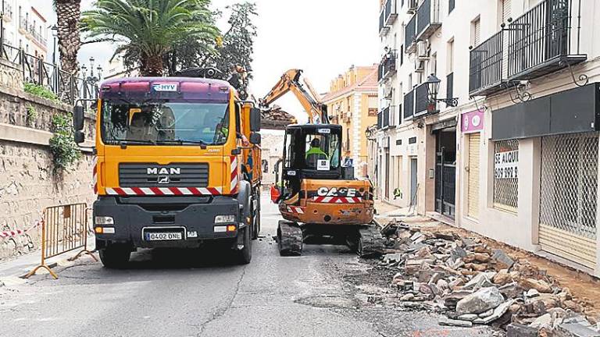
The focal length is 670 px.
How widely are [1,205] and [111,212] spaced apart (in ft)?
9.72

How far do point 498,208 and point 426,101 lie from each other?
285 inches

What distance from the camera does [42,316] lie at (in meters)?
8.18

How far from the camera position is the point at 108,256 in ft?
39.9

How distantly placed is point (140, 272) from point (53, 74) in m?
7.64

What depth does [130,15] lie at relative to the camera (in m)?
22.3

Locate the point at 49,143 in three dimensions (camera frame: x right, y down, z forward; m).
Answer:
(-5.74, -0.58, 15.34)

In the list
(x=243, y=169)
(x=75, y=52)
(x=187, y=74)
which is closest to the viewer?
(x=243, y=169)

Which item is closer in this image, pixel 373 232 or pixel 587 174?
pixel 587 174

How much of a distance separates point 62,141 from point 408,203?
1727 cm

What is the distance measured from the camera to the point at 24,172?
1381 cm

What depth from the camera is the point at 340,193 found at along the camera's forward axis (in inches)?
545

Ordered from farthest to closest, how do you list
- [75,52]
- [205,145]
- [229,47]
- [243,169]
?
[229,47]
[75,52]
[243,169]
[205,145]

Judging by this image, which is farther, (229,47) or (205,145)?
(229,47)

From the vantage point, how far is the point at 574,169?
11.9m

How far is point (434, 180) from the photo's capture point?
963 inches

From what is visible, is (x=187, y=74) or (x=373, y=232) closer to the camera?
(x=373, y=232)

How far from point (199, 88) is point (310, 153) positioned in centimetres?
629

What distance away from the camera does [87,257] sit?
13.7 m

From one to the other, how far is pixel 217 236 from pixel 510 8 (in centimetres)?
910

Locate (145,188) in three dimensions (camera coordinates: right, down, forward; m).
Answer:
(-2.57, 0.33, 11.16)

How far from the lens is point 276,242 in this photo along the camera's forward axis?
52.3ft

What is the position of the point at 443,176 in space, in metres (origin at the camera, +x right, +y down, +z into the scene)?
(5.01, 0.29, 23.41)
